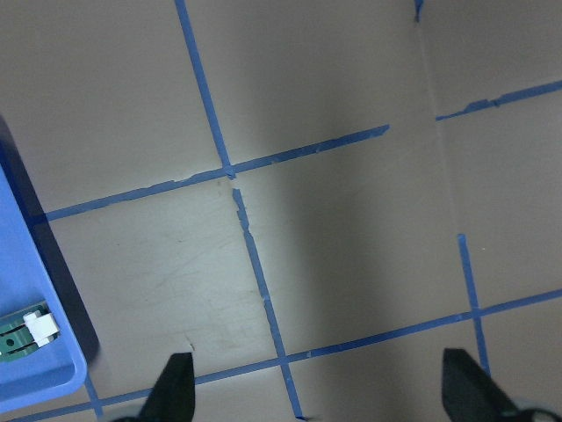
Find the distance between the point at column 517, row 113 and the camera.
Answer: About 44.2 cm.
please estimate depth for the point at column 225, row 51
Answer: About 42.5 cm.
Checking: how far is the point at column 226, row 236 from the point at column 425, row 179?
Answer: About 23.3 cm.
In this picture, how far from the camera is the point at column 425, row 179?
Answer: About 45.5 cm.
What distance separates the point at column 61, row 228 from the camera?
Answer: About 45.7 cm.
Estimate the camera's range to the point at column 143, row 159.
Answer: About 44.5 cm.
